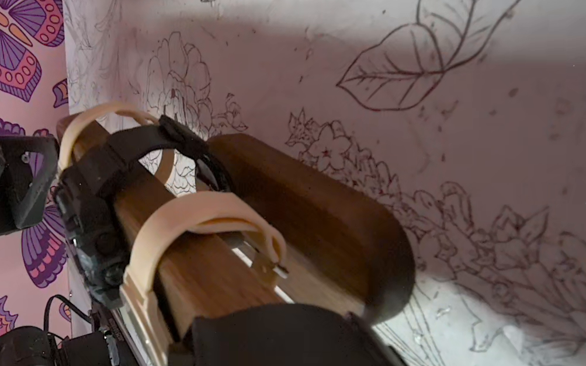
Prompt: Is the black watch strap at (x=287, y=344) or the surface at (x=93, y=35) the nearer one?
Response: The black watch strap at (x=287, y=344).

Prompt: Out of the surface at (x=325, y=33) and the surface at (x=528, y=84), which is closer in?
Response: The surface at (x=528, y=84).

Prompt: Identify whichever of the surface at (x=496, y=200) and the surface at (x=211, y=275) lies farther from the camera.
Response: The surface at (x=496, y=200).

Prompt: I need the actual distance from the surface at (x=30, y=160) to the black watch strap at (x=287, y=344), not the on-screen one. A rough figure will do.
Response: 239 millimetres.

